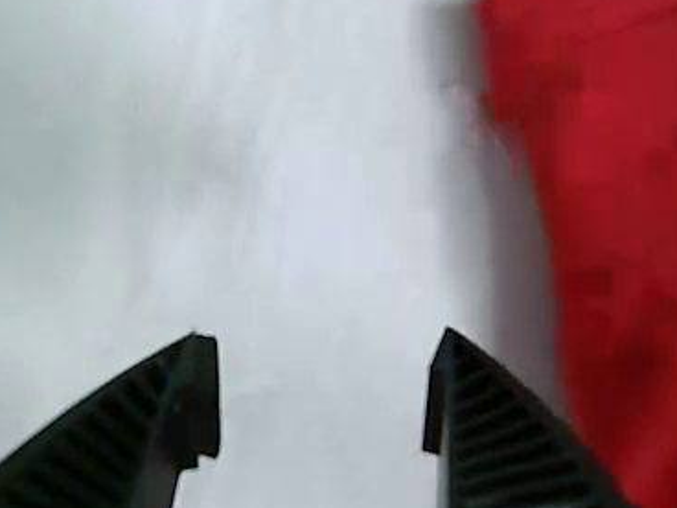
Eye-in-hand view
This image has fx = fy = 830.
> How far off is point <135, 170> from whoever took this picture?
around 18.5cm
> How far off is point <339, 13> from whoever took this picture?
around 18.9cm
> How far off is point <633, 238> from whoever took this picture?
around 19.1cm
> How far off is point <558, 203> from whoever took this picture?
around 19.0cm
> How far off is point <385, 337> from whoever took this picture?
around 19.0cm
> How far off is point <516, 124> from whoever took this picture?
around 19.3cm
